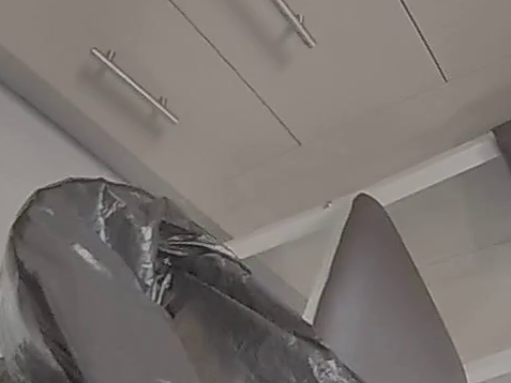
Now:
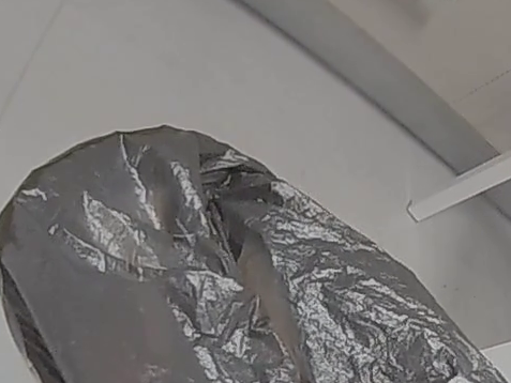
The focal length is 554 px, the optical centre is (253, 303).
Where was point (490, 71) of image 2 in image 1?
[217, 176]
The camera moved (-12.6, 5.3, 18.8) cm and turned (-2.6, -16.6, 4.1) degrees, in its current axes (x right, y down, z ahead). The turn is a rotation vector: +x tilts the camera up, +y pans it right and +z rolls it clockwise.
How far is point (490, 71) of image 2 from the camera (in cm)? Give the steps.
In image 1: (217, 176)
Lens distortion: too large to triangulate
Depth ~ 63.8 cm
